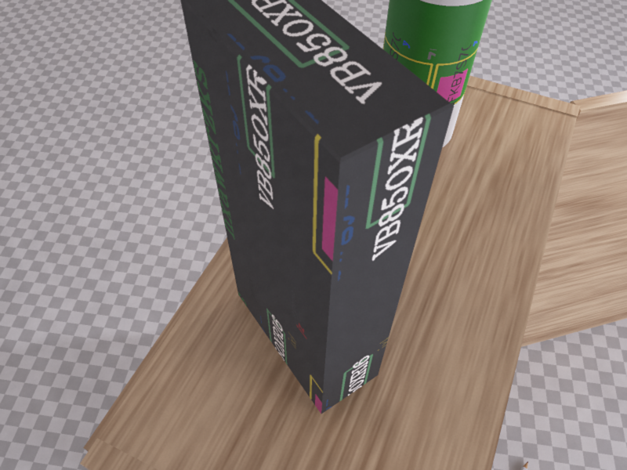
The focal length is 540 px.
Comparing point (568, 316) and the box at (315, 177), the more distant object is point (568, 316).
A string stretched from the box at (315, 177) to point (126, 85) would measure 1194 millimeters.
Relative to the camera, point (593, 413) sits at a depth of 791 millimeters.
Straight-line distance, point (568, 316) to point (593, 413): 147 millimeters.
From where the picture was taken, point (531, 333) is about 811 millimeters away.
